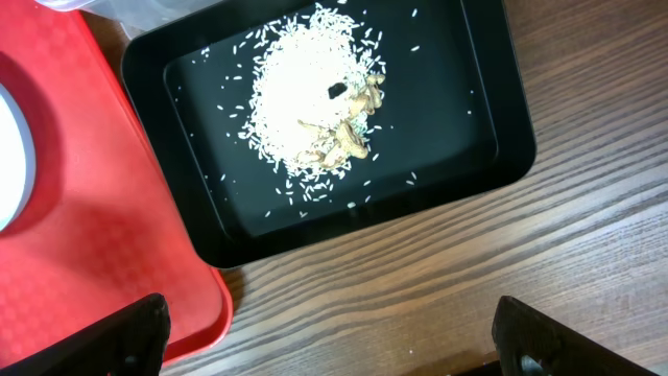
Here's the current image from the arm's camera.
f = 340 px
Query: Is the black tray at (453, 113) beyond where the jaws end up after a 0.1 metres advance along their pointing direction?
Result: yes
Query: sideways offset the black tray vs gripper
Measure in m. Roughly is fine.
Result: right: 0.10 metres
